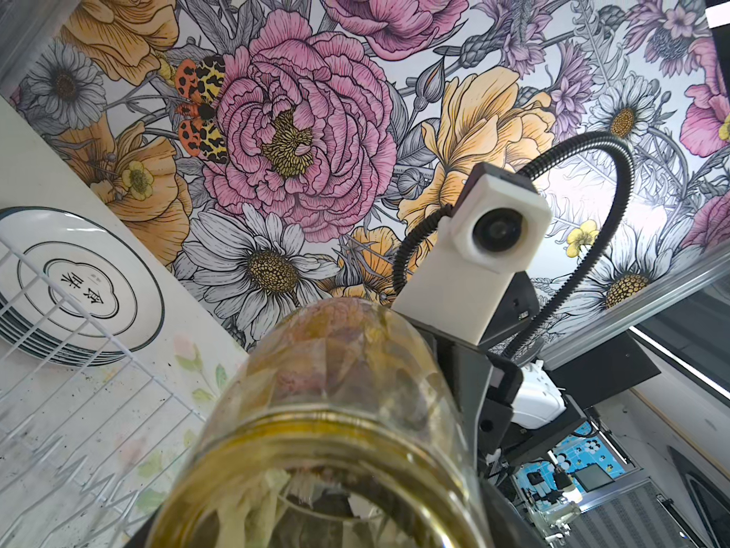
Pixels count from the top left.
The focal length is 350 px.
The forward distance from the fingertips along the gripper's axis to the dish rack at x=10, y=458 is 16.6 cm.
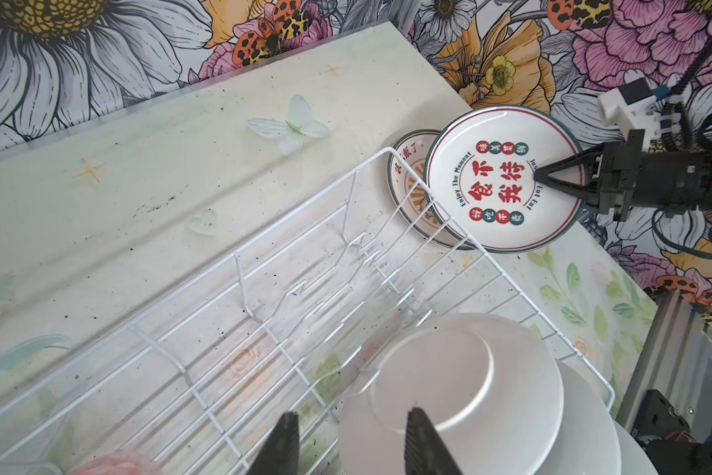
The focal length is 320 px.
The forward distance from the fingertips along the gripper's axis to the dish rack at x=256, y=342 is 20.6 cm.
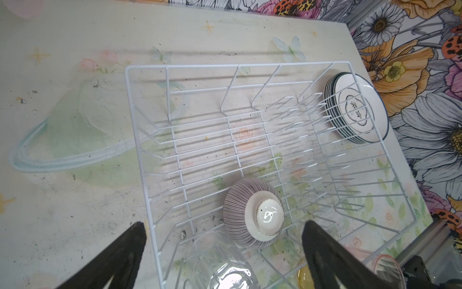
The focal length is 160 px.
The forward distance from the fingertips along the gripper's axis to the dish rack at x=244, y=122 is 28.3 cm.
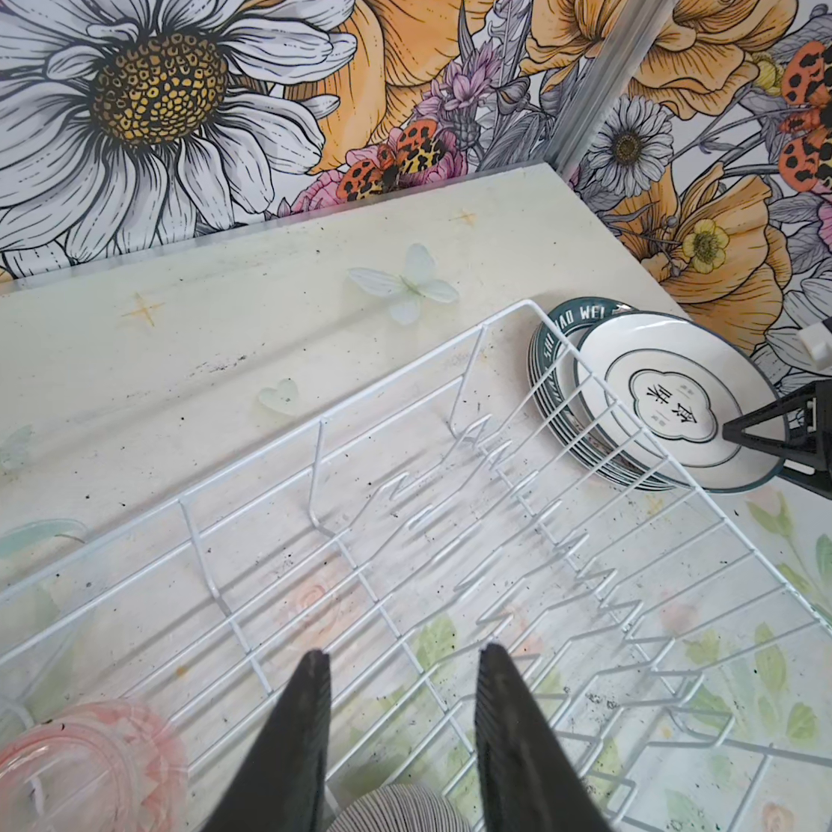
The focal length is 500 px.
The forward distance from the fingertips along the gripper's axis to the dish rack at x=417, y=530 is 25.0 cm.
